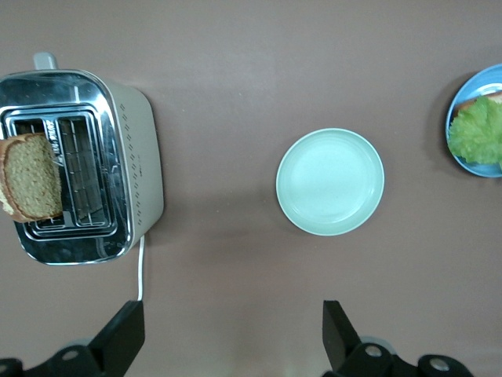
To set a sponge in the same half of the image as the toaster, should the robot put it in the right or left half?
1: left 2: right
1
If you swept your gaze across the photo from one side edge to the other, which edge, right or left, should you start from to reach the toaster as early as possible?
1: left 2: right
1
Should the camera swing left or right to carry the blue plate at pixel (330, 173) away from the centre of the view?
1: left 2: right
1
